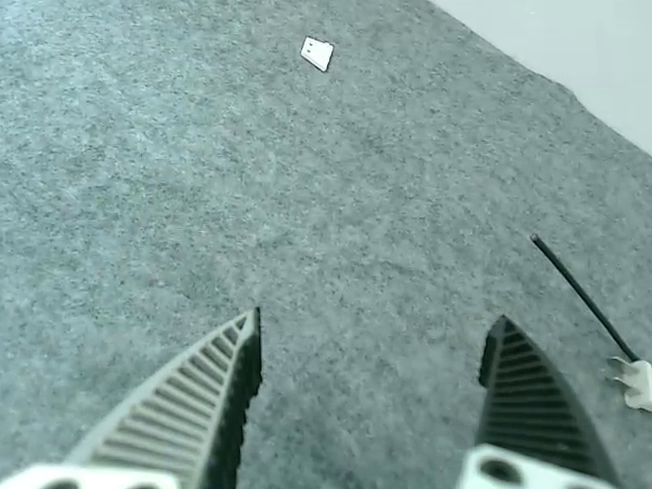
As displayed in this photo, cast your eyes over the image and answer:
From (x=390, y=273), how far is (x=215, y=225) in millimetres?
78

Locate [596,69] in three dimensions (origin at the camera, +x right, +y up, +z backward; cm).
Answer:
(16.8, 10.9, -31.1)

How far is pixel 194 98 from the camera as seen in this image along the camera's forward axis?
0.231m

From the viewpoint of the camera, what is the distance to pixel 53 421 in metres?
0.151

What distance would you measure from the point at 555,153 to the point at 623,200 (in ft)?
0.149

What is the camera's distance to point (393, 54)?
29.4 centimetres

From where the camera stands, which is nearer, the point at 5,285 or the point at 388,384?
the point at 5,285

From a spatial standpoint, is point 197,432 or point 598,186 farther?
point 598,186

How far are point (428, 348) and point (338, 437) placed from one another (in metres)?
0.054

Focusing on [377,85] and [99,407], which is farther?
[377,85]

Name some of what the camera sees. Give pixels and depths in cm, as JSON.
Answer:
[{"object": "scrap", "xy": [316, 55], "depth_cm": 27.3}]

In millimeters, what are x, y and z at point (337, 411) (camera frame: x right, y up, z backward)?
(4, -61, -180)

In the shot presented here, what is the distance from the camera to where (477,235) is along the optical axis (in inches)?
9.53

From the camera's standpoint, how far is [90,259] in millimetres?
178

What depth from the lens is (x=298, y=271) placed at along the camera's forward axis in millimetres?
203

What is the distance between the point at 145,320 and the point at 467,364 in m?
0.130

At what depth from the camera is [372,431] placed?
0.181 m

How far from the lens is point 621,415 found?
218 mm
